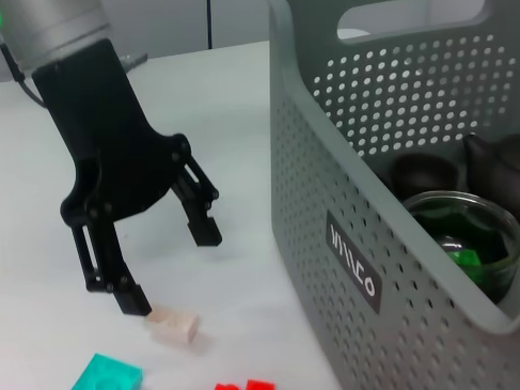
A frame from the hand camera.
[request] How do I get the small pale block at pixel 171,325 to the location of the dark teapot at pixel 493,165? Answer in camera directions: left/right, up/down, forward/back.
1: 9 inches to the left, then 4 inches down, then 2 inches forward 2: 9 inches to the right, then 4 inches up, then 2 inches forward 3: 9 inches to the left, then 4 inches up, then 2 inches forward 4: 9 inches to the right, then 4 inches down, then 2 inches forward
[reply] 2
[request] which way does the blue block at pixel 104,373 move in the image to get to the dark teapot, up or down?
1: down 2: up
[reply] 2
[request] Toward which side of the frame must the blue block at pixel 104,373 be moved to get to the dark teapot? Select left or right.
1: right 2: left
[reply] 1
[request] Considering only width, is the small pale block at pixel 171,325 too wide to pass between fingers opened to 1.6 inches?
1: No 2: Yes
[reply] 1
